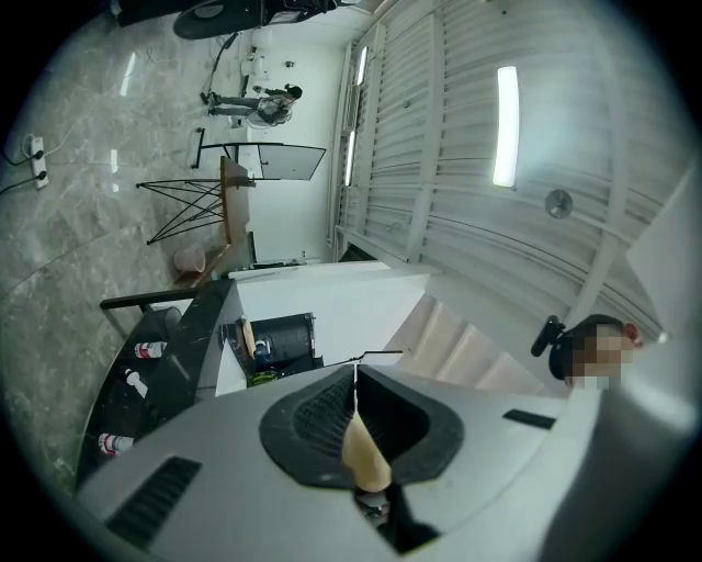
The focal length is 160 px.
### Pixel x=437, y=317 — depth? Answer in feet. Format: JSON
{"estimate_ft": 19.8}

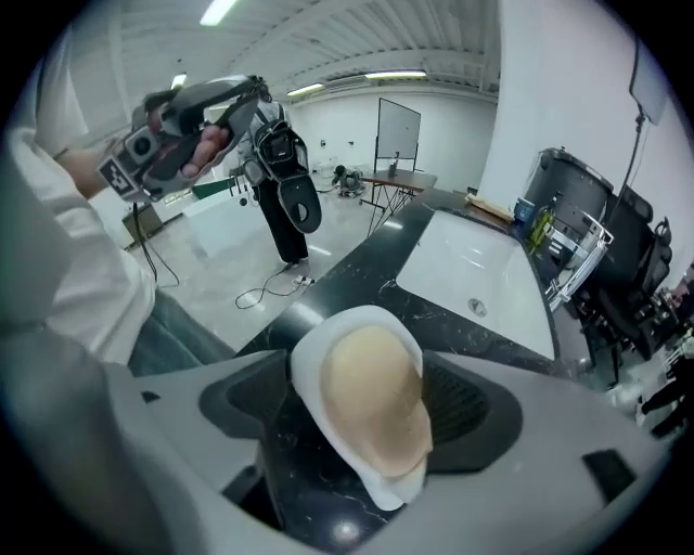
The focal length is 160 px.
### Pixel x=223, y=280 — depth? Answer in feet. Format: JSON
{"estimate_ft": 4.9}

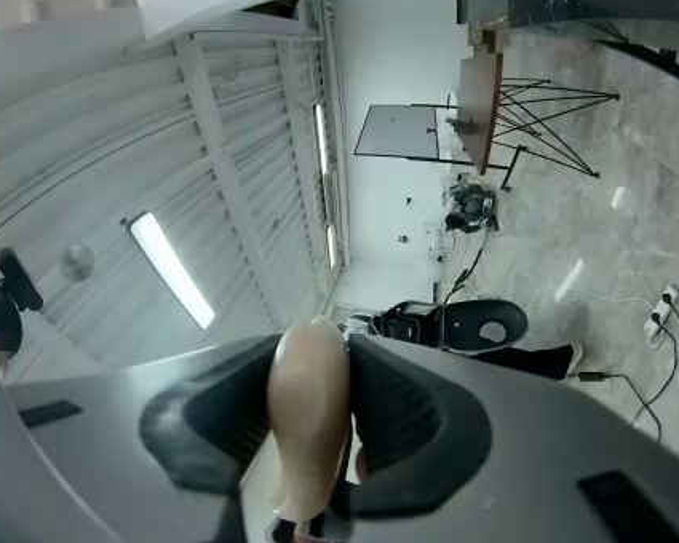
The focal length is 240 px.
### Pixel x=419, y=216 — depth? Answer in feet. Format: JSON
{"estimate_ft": 17.9}

